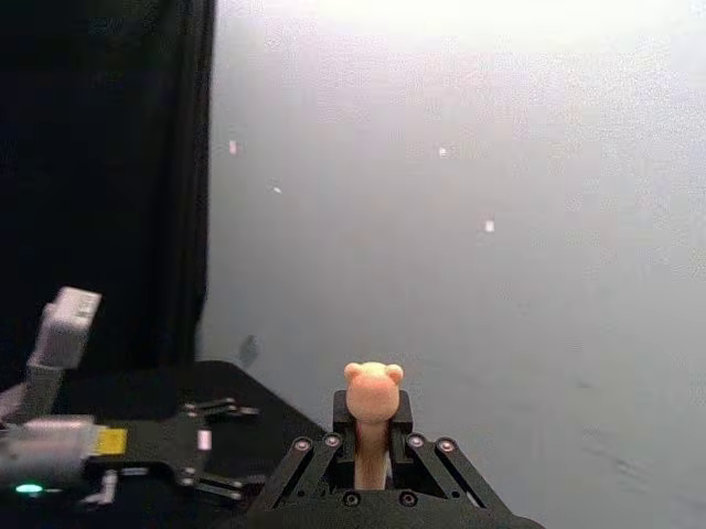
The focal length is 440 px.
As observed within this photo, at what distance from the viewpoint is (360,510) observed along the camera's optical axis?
94 mm

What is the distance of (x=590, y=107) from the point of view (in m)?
0.42

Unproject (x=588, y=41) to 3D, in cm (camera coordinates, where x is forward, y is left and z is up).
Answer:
(41.9, -23.2, 21.8)

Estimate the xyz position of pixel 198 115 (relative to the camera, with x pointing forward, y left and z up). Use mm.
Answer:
(979, 345, 340)

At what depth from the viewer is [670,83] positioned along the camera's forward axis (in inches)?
14.64

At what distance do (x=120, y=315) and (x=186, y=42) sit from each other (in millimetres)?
627

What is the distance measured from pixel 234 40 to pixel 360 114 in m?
0.46

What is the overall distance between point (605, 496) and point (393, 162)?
0.45 meters

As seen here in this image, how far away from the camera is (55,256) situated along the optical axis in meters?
0.88

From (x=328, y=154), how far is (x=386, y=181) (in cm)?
14.0

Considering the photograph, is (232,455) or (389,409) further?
(232,455)

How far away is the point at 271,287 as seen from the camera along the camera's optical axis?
0.82 m

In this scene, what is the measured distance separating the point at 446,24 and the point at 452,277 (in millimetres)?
316

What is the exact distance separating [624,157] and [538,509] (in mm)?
369

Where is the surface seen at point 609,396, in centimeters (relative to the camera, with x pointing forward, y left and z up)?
(40.8, -24.5, -12.5)

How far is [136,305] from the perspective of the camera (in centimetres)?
99.2

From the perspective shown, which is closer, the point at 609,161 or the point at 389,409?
the point at 389,409

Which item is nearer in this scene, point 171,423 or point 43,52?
point 171,423

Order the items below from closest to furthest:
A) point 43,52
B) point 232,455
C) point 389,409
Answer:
point 389,409 < point 232,455 < point 43,52

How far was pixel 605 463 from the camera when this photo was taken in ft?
1.35

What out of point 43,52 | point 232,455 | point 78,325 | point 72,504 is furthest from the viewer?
point 43,52

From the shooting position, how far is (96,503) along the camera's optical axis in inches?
13.40

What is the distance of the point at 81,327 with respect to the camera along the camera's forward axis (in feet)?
0.93
